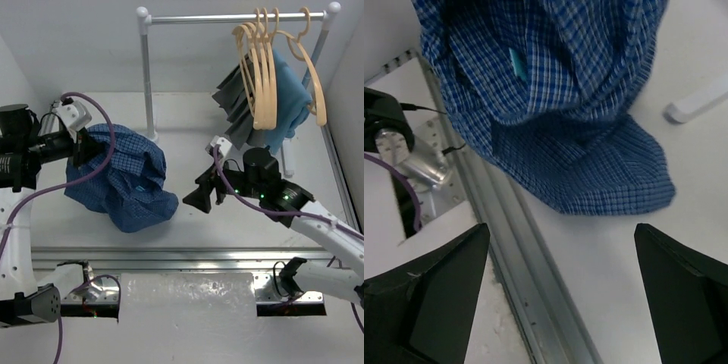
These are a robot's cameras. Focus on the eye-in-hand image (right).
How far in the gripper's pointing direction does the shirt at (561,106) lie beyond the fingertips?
That'd be 3.3 inches.
